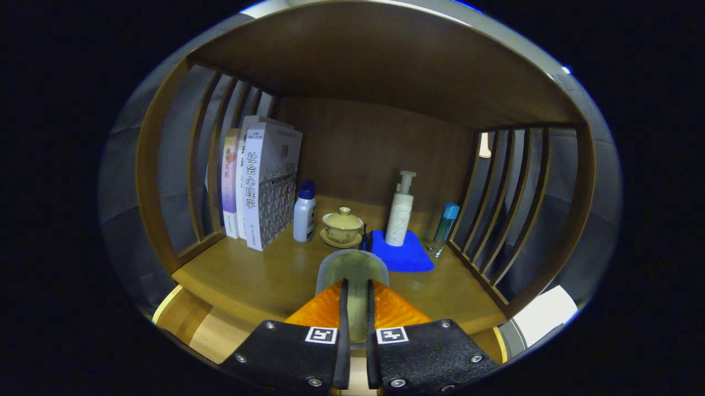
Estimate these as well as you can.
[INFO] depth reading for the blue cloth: 32.2 centimetres
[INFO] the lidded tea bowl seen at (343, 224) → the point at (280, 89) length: 37.4 centimetres
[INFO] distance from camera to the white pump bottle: 35.6 centimetres
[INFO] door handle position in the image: Door handle not visible
